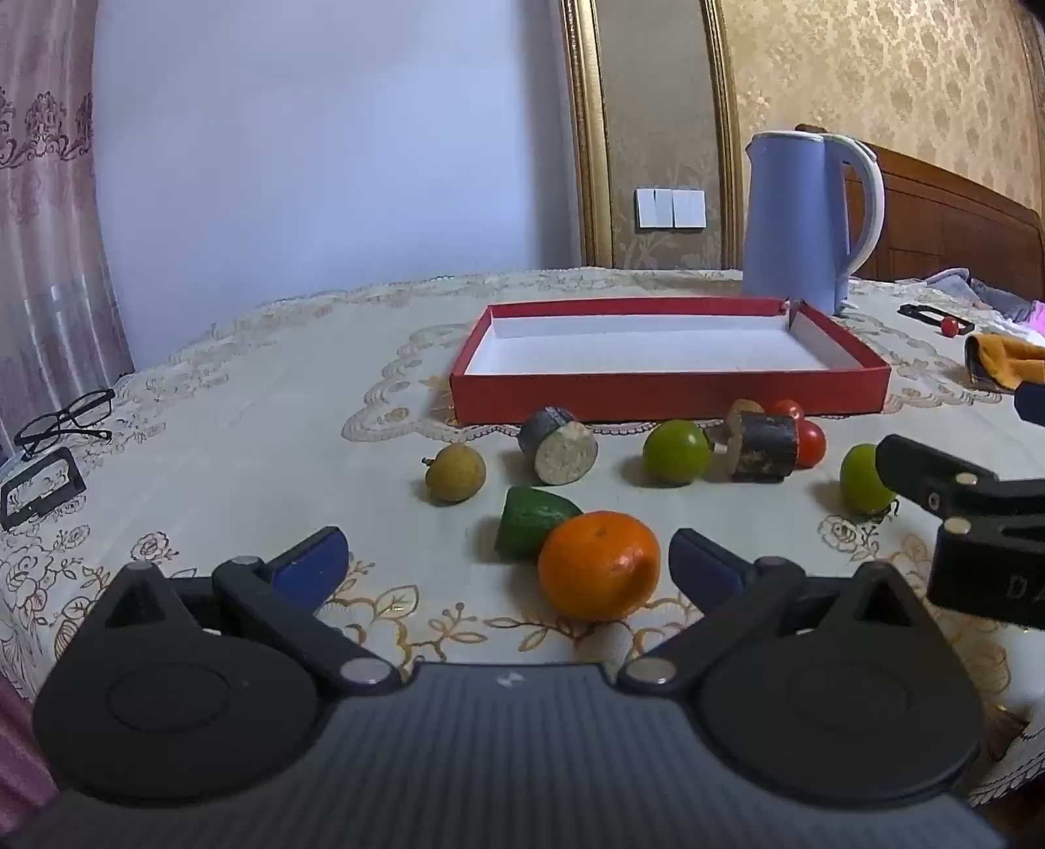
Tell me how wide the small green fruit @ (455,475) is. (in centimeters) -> Maybe 3.0 cm.
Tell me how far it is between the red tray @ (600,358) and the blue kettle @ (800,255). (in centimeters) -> They're about 32.1 cm apart.
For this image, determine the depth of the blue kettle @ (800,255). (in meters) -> Looks like 0.488 m.
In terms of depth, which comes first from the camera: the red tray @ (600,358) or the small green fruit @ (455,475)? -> That would be the small green fruit.
